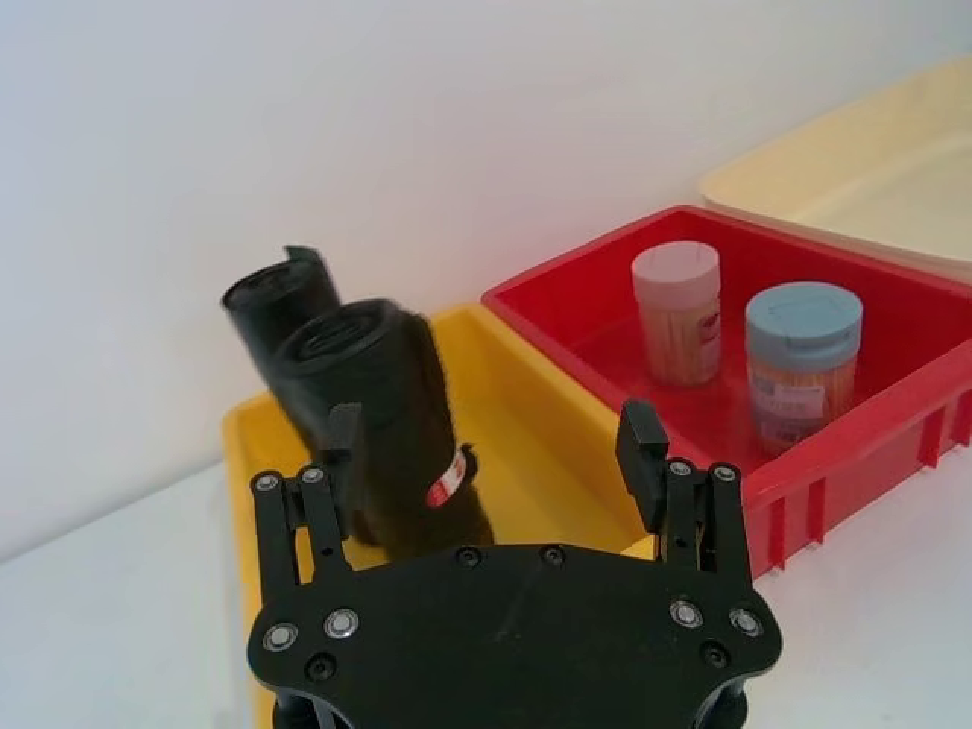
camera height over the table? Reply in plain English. The camera is at 25.2 centimetres.
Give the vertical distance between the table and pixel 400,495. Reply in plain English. Its height is 10.1 centimetres.
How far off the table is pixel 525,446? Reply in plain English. It's 0.0 centimetres up.
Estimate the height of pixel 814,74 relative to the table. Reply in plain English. It's 9.4 centimetres up.
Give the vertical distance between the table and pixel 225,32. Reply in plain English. It's 26.1 centimetres up.
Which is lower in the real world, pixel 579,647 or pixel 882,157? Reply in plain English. Pixel 882,157 is lower.
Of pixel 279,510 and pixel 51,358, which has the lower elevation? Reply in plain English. Pixel 51,358 is lower.
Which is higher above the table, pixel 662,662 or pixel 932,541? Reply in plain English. Pixel 662,662 is higher.
